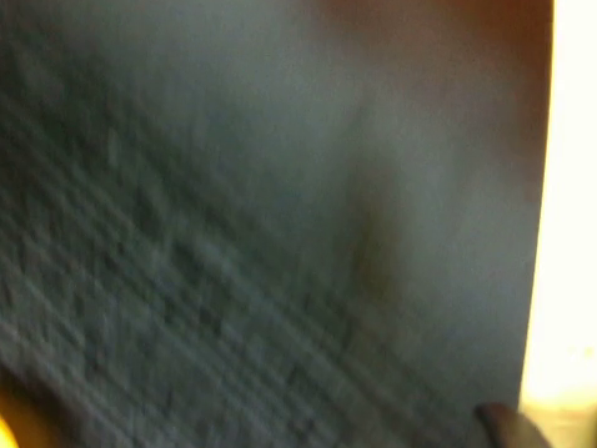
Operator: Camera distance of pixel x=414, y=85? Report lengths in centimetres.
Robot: 20.9 cm.
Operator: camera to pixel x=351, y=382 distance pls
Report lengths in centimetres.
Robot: 20.4 cm.
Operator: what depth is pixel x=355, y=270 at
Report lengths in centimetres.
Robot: 20.5 cm.
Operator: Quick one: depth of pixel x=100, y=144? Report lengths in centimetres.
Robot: 20.0 cm.
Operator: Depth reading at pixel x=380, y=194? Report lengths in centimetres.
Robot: 20.7 cm.
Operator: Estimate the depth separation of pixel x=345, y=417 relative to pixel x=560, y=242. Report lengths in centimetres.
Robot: 8.8 cm.
